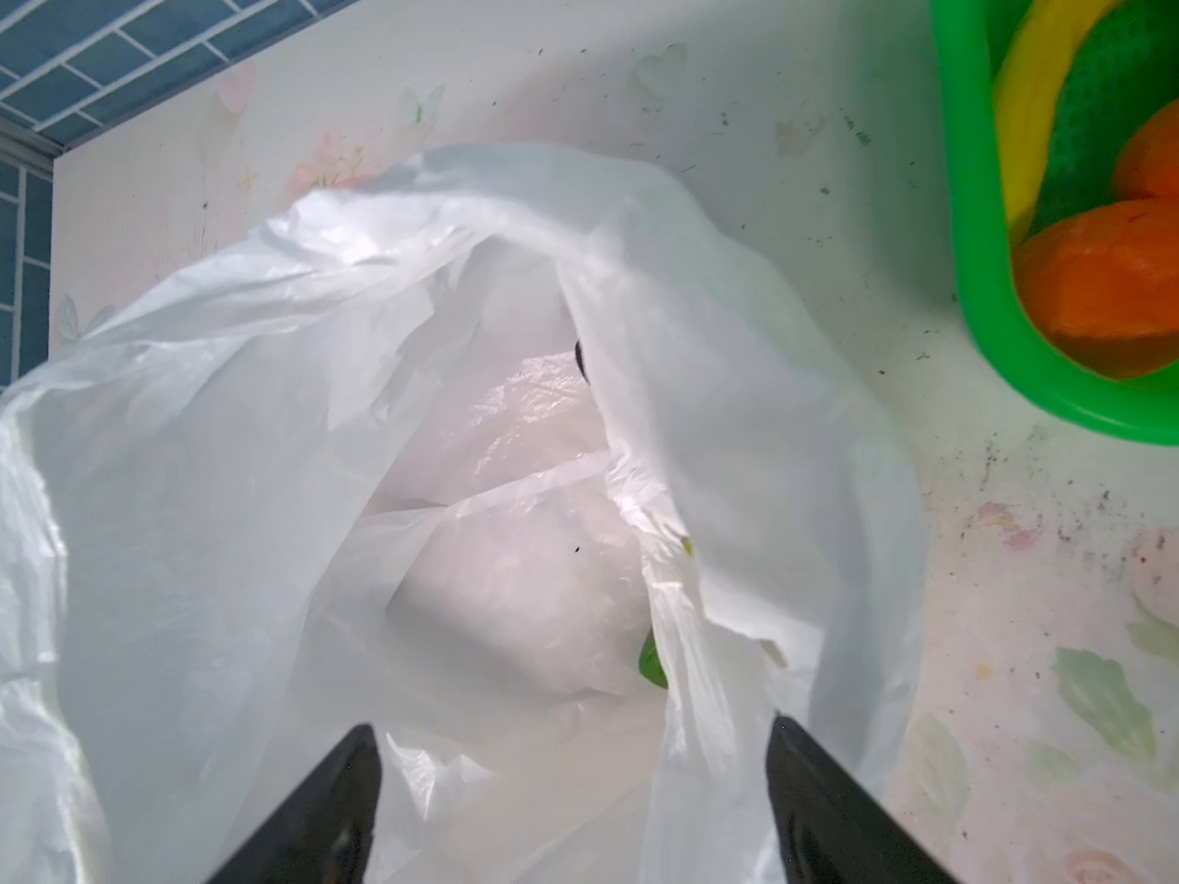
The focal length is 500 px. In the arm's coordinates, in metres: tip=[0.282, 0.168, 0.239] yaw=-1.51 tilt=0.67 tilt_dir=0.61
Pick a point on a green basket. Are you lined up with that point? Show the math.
Green basket: at (1151, 407)
Where the gripper would land if lowered vertically: (704, 581)
Gap right in the image: about 0.159 m
Gap up in the image: about 0.074 m
Image right, in the arm's axes = (cos(yaw), sin(yaw)) = (cos(-1.51), sin(-1.51)) = (0.061, -0.998)
Image up, in the arm's axes = (-sin(yaw), cos(yaw)) = (0.998, 0.061)
Move = gap right * image right + gap up * image up = 0.159 * (0.061, -0.998) + 0.074 * (0.998, 0.061) = (0.084, -0.154) m
New position = tip + move = (0.282, 0.168) + (0.084, -0.154) = (0.366, 0.014) m
Distance to move = sqrt(0.084^2 + (-0.154)^2) = 0.175 m
Lined up (within 0.02 m)? 0.175 >= 0.02, so no
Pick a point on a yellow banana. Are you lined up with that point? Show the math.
Yellow banana: at (1033, 60)
Where the gripper would land if lowered vertically: (704, 581)
Gap right in the image: about 0.159 m
Gap up in the image: about 0.235 m
Image right, in the arm's axes = (cos(yaw), sin(yaw)) = (cos(-1.51), sin(-1.51)) = (0.061, -0.998)
Image up, in the arm's axes = (-sin(yaw), cos(yaw)) = (0.998, 0.061)
Move = gap right * image right + gap up * image up = 0.159 * (0.061, -0.998) + 0.235 * (0.998, 0.061) = (0.244, -0.144) m
New position = tip + move = (0.282, 0.168) + (0.244, -0.144) = (0.526, 0.024) m
Distance to move = sqrt(0.244^2 + (-0.144)^2) = 0.283 m
Lined up (within 0.02 m)? 0.283 >= 0.02, so no
